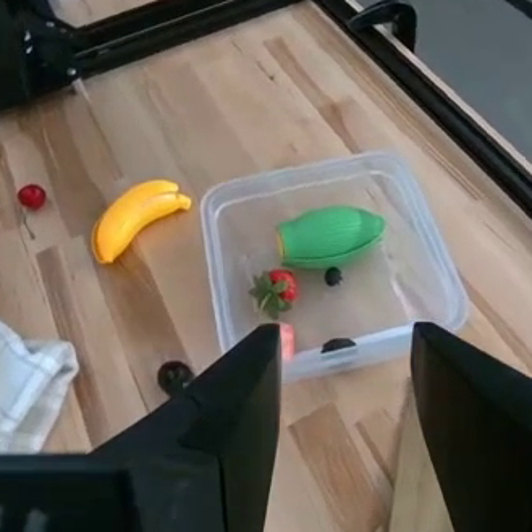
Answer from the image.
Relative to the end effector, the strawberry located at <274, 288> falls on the left.
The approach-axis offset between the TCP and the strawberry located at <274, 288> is 10.8 inches.
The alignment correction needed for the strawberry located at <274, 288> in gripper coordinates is 1.3 inches to the left and 4.4 inches down.
